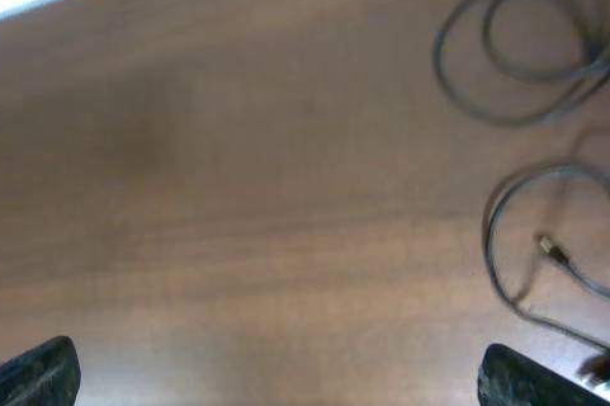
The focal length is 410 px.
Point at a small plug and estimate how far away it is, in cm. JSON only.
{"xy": [553, 251], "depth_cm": 41.3}
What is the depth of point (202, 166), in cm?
52.7
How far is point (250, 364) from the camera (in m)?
0.480
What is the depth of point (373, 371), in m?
0.445
